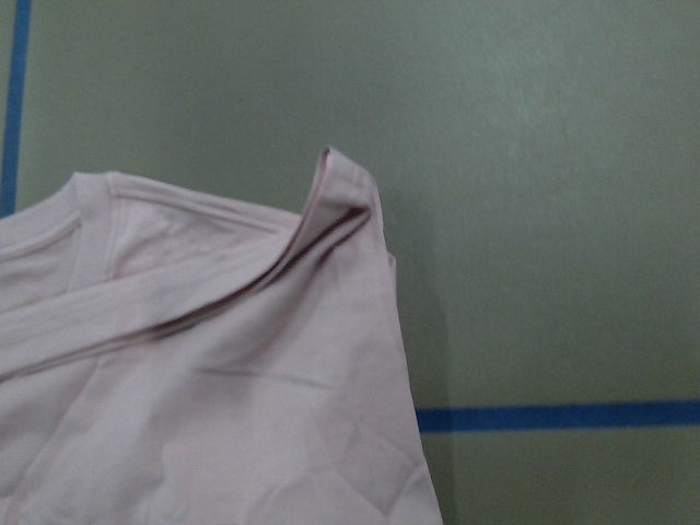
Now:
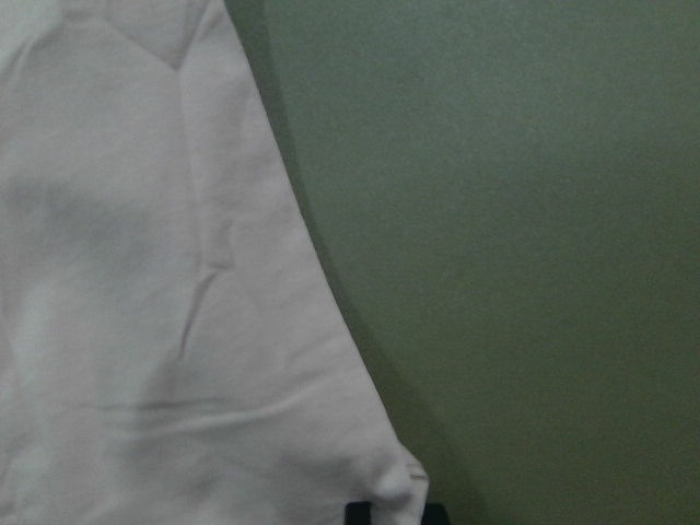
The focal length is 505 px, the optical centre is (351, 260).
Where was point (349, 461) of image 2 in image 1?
out of view
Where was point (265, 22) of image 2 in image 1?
[454, 470]
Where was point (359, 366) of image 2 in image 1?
out of view
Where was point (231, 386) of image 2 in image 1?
out of view
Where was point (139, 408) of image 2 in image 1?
out of view
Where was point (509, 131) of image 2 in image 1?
out of view
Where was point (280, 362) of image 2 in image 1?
out of view
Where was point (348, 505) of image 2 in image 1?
out of view
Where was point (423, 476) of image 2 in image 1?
out of view
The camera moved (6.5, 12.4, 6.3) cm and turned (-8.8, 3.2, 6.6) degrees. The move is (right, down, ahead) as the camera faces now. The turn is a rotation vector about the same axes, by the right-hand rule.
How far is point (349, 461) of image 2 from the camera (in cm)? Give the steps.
Same point in image 1: out of view, so can't triangulate
Depth by eye ≈ 14.7 cm
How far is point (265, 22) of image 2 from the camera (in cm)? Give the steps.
Same point in image 1: (454, 470)
Lens distortion: small
Without the rotation = (454, 470) rotated by (8.8, -3.2, -6.6) degrees = (438, 372)
Parallax in y = 372 - 22 = 350 px
Pixels from centre = 372 - 260 = 112 px
Depth = (focal length × move down - pixels from centre × move ahead) / parallax = (505 × 12.4 - 112 × 6.3) / 350 = (6262 - 705.6) / 350 = 5556.4 / 350 = 15.9 cm
